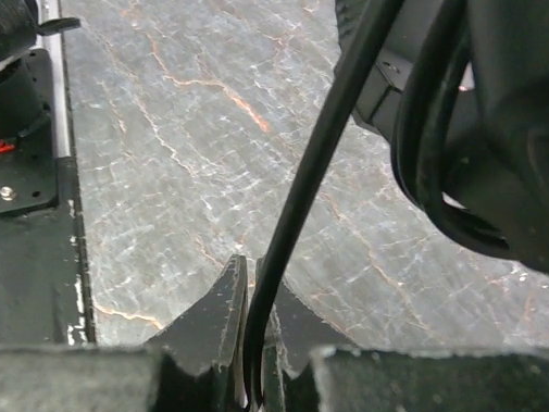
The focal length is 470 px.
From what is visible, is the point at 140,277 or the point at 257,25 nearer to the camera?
the point at 140,277

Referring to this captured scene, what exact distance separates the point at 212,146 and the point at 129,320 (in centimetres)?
16.7

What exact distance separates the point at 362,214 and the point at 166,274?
6.19 inches

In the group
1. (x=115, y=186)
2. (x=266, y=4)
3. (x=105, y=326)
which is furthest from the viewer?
(x=266, y=4)

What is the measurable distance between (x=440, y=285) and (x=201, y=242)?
17.6 cm

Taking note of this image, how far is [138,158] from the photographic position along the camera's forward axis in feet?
1.303

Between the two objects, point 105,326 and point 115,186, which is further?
point 115,186

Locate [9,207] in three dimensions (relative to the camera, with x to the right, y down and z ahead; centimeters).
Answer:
(-20.2, 0.1, 34.8)

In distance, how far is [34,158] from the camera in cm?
37.9

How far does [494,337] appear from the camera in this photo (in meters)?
0.319

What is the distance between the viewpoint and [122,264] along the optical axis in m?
0.337

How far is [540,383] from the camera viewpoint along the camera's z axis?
3.3 centimetres

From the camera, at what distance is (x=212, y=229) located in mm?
358

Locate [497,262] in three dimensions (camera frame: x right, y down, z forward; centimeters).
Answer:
(16.5, 4.2, 35.4)

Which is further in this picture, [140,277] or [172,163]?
[172,163]

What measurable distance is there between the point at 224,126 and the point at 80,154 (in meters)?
0.127

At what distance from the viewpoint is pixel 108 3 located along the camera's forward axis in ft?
1.739

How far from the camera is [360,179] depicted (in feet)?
1.292

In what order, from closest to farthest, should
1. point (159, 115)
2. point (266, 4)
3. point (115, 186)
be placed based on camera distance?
point (115, 186) < point (159, 115) < point (266, 4)

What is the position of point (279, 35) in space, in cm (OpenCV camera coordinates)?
(0.5, -18.3, 50.7)

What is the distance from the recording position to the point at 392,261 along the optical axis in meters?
0.350

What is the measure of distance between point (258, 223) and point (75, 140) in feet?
0.594

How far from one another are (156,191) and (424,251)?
214 mm
